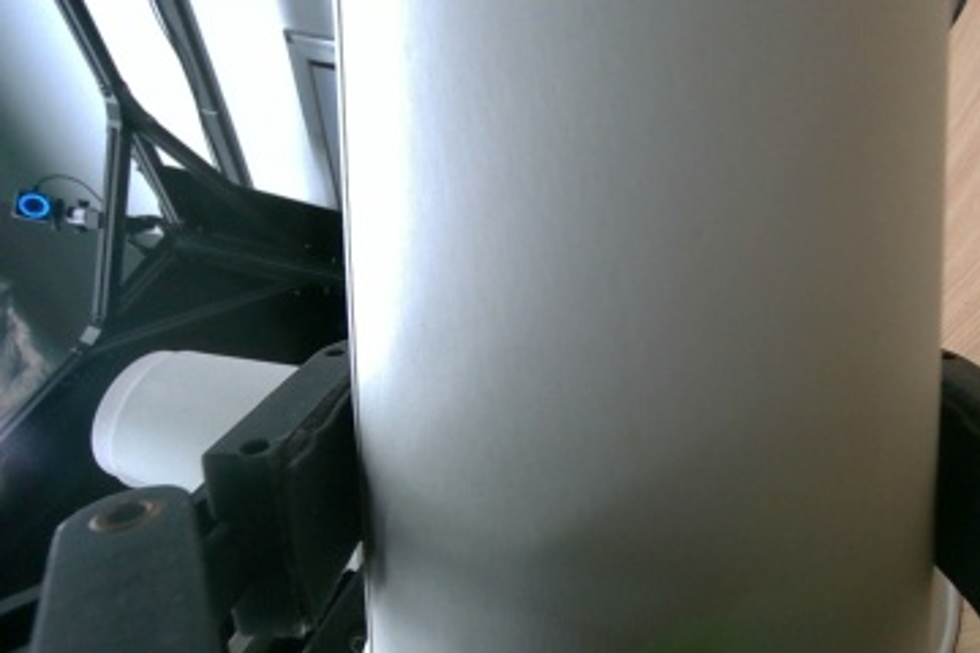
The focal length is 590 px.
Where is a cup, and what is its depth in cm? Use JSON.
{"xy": [641, 314], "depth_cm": 5.4}
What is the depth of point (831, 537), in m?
0.062
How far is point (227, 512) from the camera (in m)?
0.062
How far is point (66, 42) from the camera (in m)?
1.322
